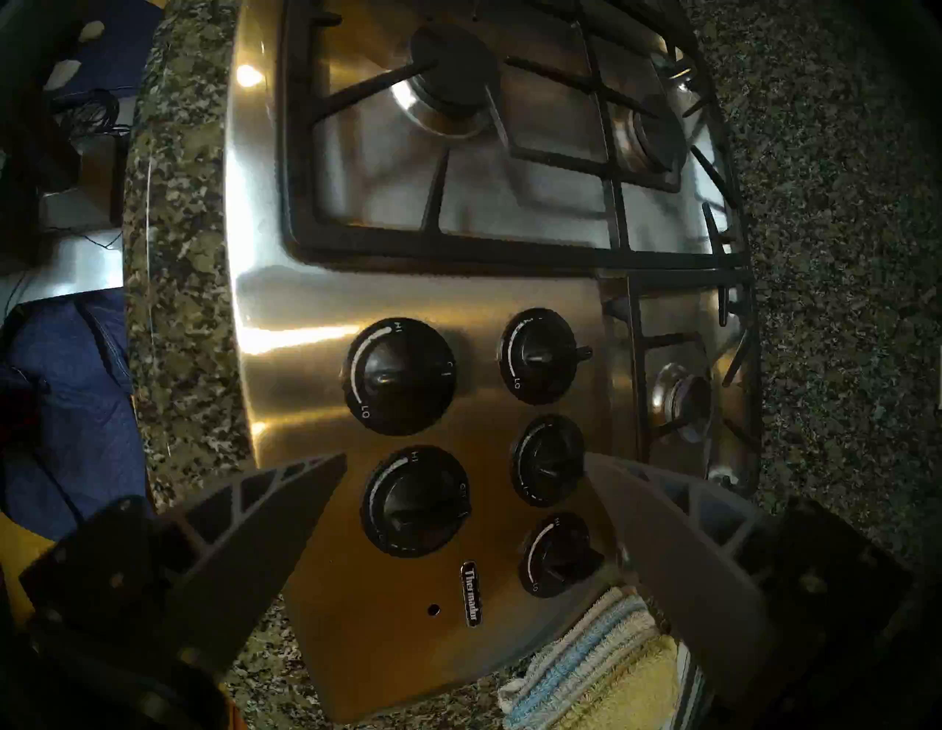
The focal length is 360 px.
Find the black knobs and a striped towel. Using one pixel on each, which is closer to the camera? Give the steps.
Black knobs: at (399, 374), depth ~ 19.6 cm
Striped towel: at (585, 663), depth ~ 23.1 cm
Compare the depths: 19.6 < 23.1
Closer: black knobs
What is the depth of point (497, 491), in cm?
23.8
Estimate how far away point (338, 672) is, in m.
0.191
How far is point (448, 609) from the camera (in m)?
0.222
